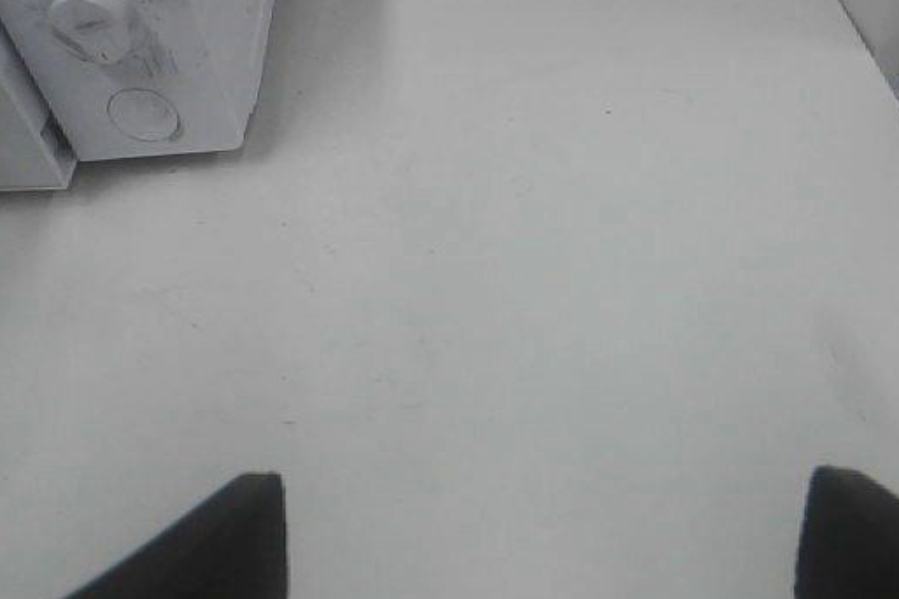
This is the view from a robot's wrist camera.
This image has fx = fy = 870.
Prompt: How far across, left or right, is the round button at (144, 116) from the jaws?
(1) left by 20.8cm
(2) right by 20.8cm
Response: 1

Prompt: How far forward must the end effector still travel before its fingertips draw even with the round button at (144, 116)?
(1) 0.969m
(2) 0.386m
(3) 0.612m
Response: 2

